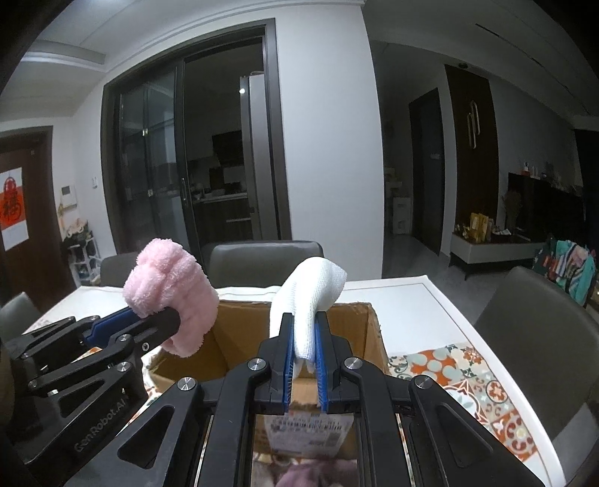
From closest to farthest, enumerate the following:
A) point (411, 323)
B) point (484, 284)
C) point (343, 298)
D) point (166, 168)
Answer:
point (411, 323) < point (343, 298) < point (166, 168) < point (484, 284)

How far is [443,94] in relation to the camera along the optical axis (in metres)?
1.702

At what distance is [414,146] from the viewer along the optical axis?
9.316 feet

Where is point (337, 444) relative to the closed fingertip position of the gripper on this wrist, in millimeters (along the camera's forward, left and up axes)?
(41, -32, -146)

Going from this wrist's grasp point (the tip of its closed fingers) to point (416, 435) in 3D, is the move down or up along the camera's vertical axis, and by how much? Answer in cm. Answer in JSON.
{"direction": "down", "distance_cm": 1.9}

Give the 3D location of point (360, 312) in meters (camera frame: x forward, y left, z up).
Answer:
(0.271, -0.070, -0.066)

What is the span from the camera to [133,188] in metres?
1.455

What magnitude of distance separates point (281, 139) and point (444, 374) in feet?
4.400

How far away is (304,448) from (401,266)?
2454 millimetres

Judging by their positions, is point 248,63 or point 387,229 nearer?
point 248,63

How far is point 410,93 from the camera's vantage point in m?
2.434

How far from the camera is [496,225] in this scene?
198.6 cm

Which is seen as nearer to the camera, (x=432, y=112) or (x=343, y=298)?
(x=343, y=298)

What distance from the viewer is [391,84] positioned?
2.534 metres

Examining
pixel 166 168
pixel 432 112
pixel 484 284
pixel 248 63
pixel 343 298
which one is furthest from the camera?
pixel 432 112

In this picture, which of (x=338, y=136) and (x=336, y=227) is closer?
(x=338, y=136)

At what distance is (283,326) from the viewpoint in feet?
0.352

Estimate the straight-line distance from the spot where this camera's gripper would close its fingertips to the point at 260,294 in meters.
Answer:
0.497

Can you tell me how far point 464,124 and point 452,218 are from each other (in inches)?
42.13

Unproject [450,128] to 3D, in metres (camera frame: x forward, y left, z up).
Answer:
(1.800, -1.571, 1.383)

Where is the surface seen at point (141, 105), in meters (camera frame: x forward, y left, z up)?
(1.194, 1.290, 1.219)

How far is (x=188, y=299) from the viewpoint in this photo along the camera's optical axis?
13.5 centimetres

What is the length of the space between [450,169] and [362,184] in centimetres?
153.4

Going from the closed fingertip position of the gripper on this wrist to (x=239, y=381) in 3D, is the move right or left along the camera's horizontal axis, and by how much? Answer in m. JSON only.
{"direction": "left", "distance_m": 0.022}

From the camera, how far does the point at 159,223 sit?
5.140ft

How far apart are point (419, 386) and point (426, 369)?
33.7cm

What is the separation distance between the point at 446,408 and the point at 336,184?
1.356m
